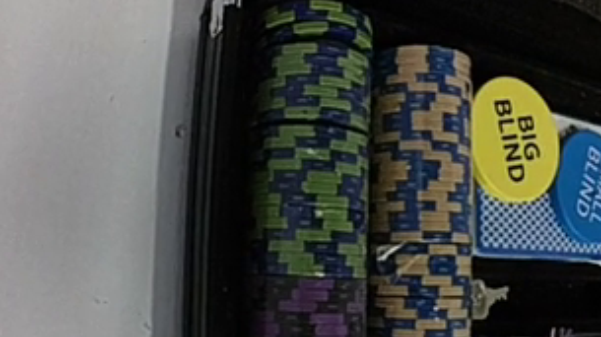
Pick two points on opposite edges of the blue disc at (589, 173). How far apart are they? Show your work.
Physical size ≈ 5.0 cm
Edge pixels: (589, 131), (589, 245)
Size in pixels = 245 - 131 = 114 px
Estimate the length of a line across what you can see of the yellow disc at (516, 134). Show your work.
Physical size ≈ 5.0 cm
Edge pixels: (516, 79), (516, 203)
Size in pixels = 203 - 79 = 124 px
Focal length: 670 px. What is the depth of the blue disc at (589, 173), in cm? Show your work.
Distance = focal length · physical size / size in pixels = 670 · 5.0 / 114 = 29.4 cm
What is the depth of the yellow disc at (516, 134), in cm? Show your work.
Distance = focal length · physical size / size in pixels = 670 · 5.0 / 124 = 27.0 cm
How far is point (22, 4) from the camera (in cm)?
18.7
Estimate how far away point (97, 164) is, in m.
0.200
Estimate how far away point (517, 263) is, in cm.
27.4
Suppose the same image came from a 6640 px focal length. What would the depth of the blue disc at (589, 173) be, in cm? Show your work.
Distance = focal length · physical size / size in pixels = 6640 · 5.0 / 114 = 291.2 cm
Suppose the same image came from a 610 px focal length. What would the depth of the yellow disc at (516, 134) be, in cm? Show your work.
Distance = focal length · physical size / size in pixels = 610 · 5.0 / 124 = 24.6 cm
